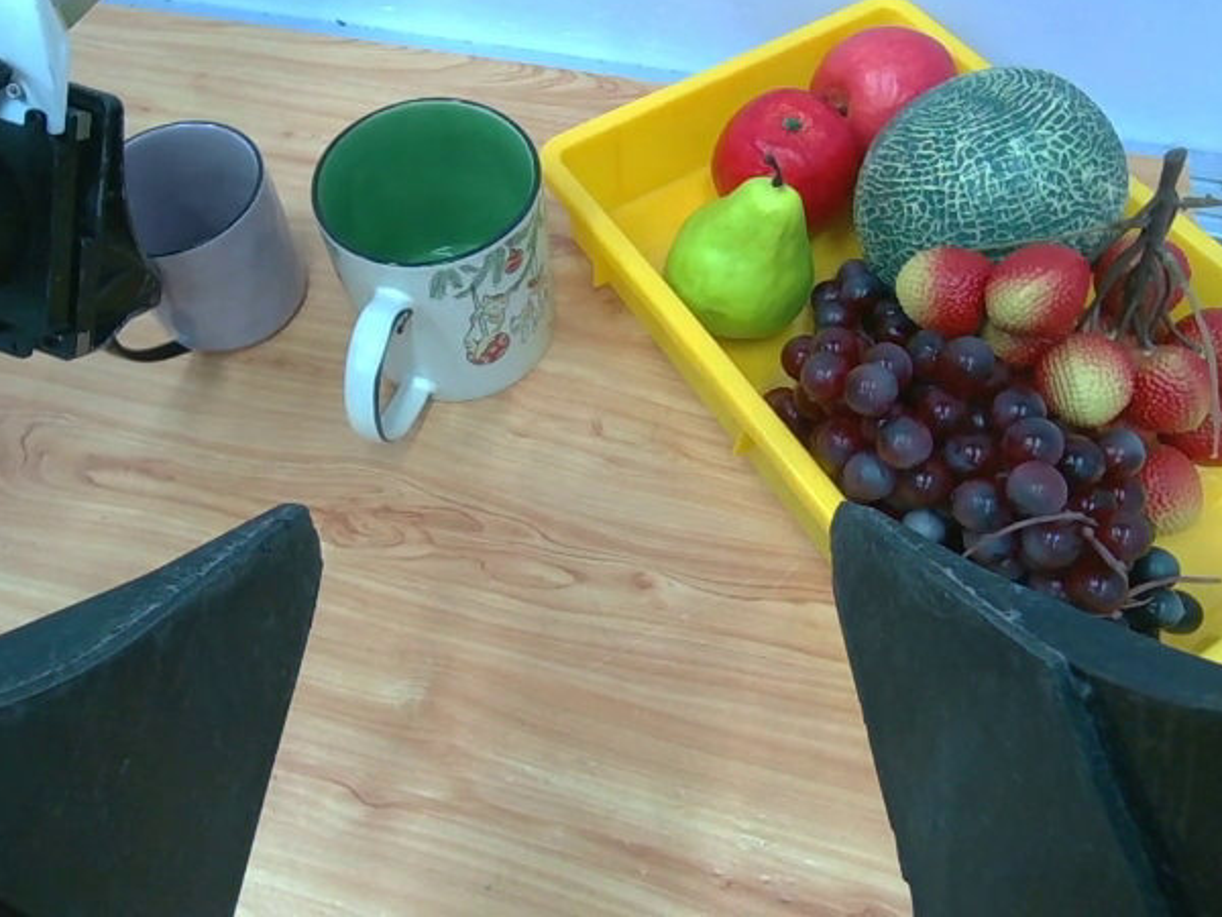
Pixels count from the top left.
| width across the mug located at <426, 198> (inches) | 3.6 |
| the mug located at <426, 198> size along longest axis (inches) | 5.7 |
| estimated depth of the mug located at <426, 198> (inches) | 16.8 |
